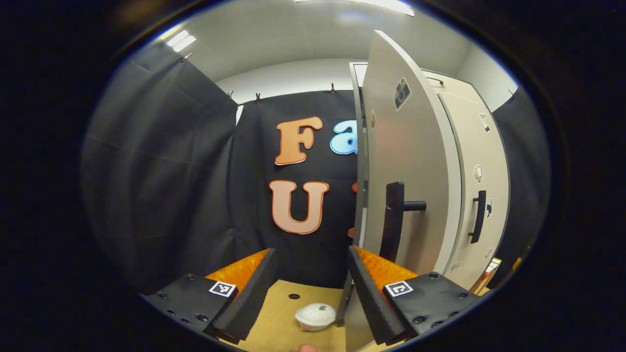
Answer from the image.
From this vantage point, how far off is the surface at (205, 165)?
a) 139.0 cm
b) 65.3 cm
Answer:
b) 65.3 cm
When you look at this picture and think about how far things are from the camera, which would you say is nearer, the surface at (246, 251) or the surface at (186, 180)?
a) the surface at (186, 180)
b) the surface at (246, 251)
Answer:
a) the surface at (186, 180)
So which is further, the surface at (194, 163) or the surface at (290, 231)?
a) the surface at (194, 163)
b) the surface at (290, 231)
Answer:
b) the surface at (290, 231)
